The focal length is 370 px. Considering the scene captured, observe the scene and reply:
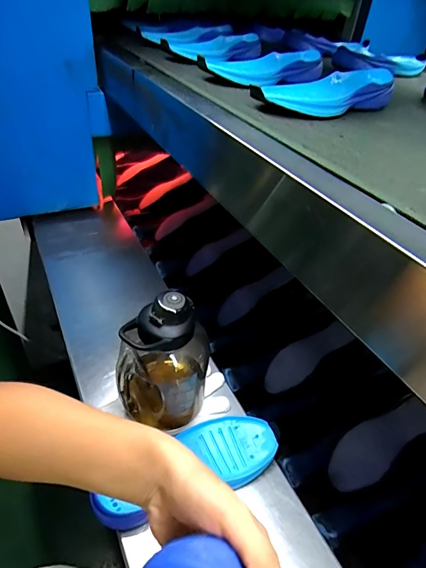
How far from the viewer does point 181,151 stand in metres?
0.612

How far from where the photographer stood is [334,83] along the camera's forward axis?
60.9cm

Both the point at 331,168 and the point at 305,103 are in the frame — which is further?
the point at 305,103

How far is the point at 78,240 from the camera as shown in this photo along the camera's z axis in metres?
0.872

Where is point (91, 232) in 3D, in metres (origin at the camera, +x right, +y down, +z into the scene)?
(-0.293, -0.125, 0.900)

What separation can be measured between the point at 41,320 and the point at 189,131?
82.8 centimetres

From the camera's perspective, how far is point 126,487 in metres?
0.273

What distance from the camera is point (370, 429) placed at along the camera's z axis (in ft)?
2.000

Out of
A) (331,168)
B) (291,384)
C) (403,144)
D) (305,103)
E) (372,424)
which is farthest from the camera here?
(291,384)

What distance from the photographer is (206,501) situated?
9.02 inches

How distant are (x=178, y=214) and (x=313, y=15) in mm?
719

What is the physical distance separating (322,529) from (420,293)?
0.364 meters

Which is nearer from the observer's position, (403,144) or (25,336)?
(403,144)

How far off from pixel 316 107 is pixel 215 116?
15.4cm

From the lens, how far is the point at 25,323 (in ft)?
3.676

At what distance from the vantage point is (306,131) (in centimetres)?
48.6

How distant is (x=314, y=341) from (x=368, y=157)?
1.313ft

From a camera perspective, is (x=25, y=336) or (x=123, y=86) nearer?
(x=123, y=86)

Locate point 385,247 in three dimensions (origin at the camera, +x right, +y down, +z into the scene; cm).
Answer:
(30.8, -6.5, 66.5)

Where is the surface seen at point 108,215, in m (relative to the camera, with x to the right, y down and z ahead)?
(-0.302, -0.197, 1.075)

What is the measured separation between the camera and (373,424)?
613 mm

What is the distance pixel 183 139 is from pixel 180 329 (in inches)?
11.95

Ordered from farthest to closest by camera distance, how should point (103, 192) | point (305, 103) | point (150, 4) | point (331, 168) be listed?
point (103, 192) → point (150, 4) → point (305, 103) → point (331, 168)
